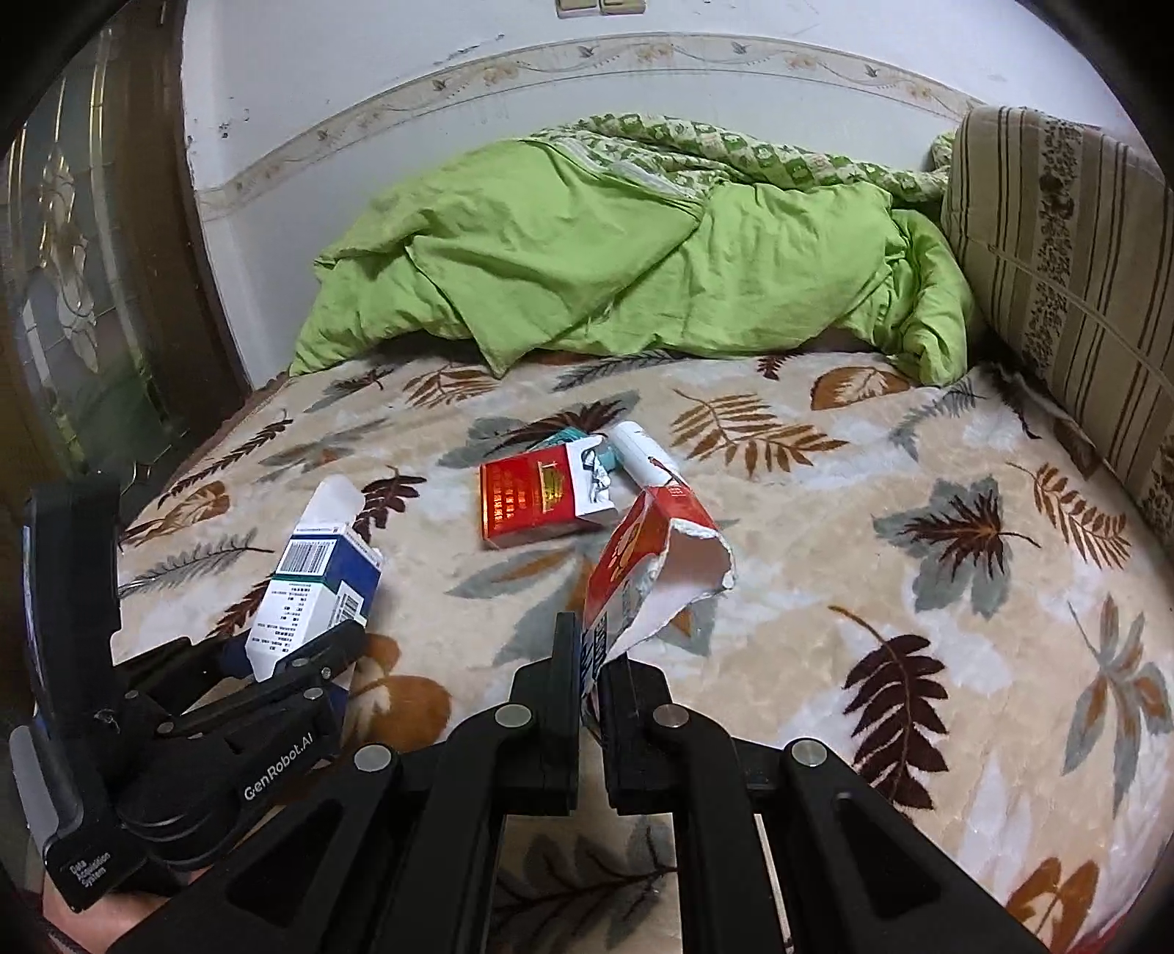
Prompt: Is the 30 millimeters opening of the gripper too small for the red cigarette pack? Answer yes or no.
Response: yes

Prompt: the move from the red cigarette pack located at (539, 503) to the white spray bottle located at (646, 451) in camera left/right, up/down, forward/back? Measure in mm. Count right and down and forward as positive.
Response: (+72, -36, +27)

